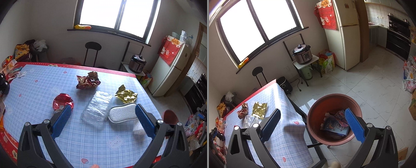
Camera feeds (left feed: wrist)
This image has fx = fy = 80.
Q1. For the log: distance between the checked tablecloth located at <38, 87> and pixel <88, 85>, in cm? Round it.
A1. About 32 cm apart.

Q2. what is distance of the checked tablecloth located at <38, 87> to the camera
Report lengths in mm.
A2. It's roughly 366 mm from the lens.

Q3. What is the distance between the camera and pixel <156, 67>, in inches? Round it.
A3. Approximately 57 in.

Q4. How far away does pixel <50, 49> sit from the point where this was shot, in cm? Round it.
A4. I'd estimate 105 cm.

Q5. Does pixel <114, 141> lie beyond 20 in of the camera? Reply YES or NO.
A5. NO

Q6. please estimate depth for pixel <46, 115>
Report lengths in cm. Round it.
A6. It's about 27 cm away.

